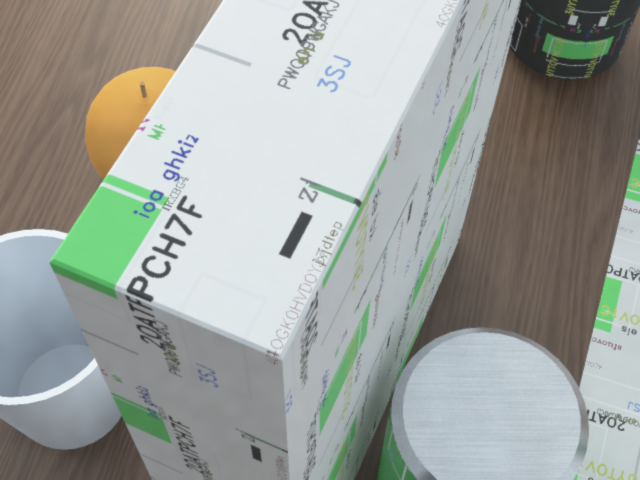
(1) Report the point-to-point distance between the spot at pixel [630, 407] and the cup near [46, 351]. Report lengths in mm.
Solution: 289 millimetres.
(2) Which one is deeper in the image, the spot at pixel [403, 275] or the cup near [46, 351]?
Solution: The cup near [46, 351].
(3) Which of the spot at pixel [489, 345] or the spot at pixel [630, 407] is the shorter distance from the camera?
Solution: The spot at pixel [489, 345].
